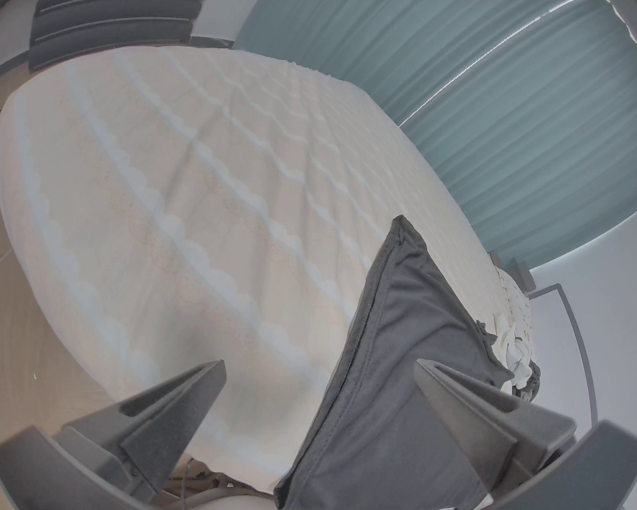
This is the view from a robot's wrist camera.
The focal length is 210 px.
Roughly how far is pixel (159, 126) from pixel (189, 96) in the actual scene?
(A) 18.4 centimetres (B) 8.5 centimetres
B
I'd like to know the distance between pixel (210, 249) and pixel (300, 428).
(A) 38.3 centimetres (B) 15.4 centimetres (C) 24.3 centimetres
B
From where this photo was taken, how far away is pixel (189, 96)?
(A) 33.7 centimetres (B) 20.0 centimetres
B
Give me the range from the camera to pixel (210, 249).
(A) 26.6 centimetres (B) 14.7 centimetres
B
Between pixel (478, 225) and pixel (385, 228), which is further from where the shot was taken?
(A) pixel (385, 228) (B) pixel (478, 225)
B
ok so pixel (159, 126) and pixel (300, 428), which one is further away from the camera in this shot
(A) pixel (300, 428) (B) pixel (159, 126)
B
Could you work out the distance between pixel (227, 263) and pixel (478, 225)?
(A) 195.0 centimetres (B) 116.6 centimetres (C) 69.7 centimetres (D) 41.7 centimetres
A
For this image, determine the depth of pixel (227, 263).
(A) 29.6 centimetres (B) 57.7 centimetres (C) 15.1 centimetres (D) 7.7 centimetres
C
